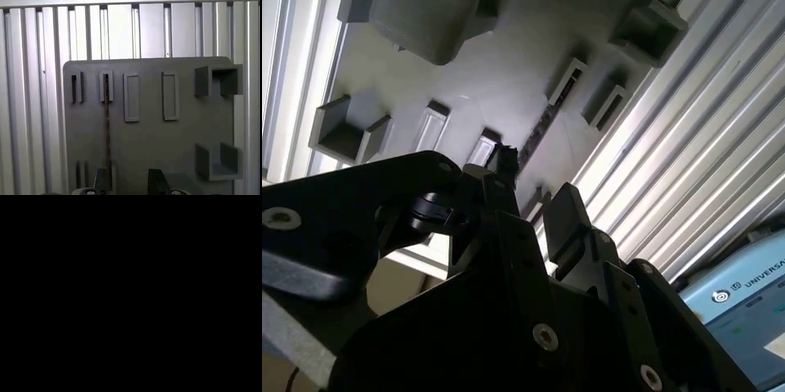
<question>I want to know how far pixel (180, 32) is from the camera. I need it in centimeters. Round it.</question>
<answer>29 centimetres</answer>
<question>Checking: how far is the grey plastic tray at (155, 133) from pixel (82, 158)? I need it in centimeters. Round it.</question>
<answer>10 centimetres</answer>
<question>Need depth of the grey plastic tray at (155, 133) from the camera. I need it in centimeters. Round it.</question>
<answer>28 centimetres</answer>
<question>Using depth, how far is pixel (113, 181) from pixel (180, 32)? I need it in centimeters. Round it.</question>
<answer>20 centimetres</answer>
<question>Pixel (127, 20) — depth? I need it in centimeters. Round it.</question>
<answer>28 centimetres</answer>
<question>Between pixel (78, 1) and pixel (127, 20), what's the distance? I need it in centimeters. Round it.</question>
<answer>7 centimetres</answer>
